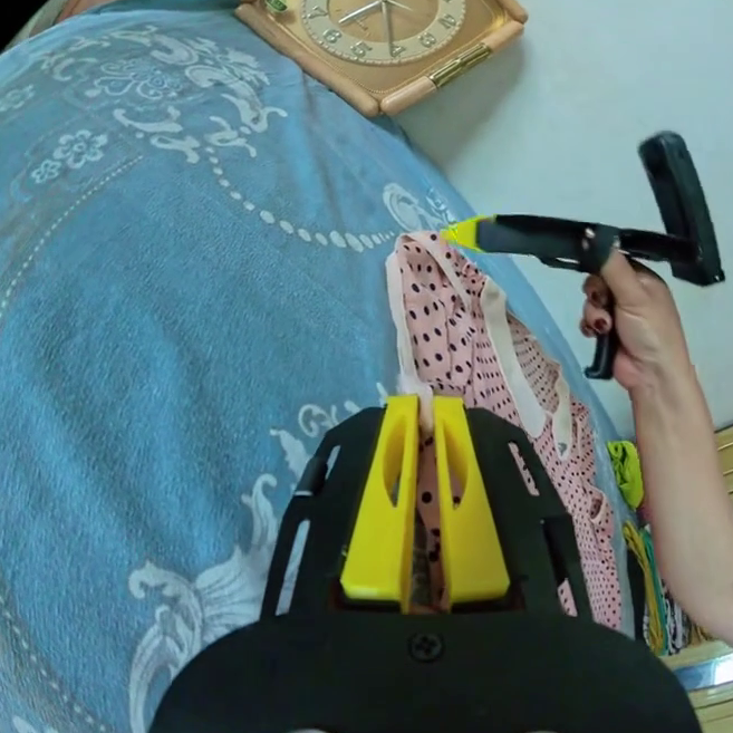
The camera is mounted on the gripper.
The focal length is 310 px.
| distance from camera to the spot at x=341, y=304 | 20.5 centimeters. |
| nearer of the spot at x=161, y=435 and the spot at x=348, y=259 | The spot at x=161, y=435. |
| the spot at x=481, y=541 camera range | 6.2 centimeters. |
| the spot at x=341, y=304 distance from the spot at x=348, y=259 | 4.8 centimeters. |
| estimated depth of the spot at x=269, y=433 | 13.4 centimeters. |
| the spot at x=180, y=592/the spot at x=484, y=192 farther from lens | The spot at x=484, y=192. |
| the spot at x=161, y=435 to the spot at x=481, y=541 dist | 11.2 centimeters. |
